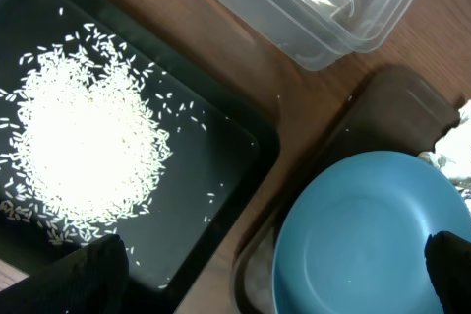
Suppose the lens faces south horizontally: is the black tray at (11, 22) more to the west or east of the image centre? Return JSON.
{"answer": "east"}

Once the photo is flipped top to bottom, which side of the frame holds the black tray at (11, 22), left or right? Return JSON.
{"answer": "left"}

